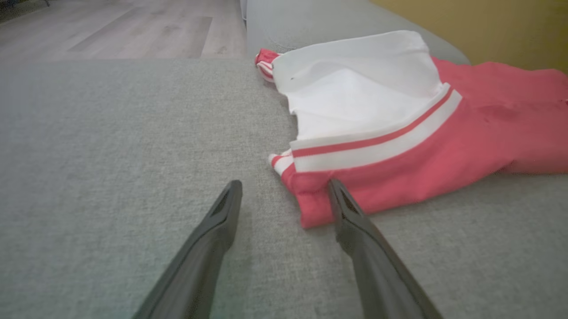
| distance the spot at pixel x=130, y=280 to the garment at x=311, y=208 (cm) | 8 |
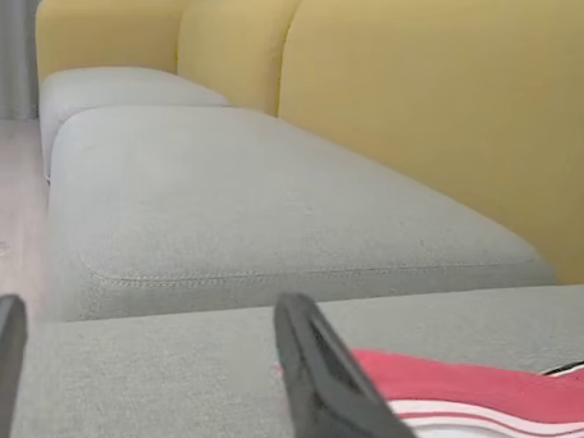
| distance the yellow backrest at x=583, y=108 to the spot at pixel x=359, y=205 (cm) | 28 |
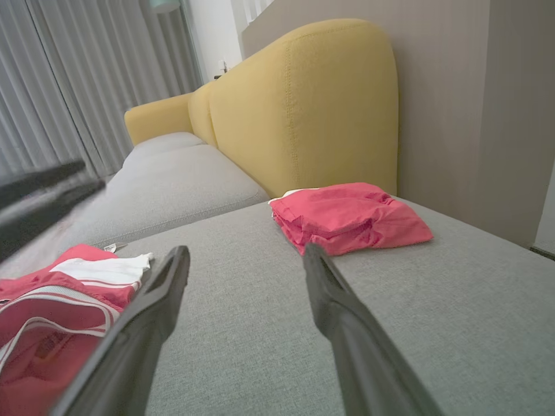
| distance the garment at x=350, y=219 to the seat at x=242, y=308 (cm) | 16 |
